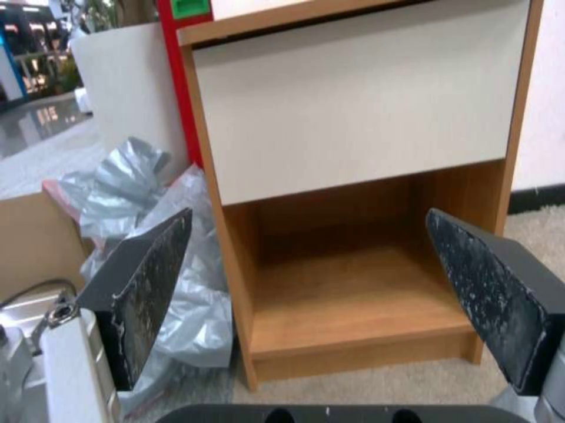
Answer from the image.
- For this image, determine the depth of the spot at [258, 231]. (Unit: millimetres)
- That's 657 millimetres.
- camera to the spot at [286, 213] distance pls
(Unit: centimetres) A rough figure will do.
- Approximately 71 centimetres.
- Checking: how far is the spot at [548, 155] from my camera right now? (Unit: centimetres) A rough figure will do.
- The spot at [548, 155] sits about 75 centimetres away.
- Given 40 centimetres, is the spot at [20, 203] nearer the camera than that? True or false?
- False
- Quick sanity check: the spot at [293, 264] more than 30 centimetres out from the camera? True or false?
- True
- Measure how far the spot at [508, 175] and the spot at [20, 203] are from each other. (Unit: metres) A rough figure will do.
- Estimated: 0.99 metres.
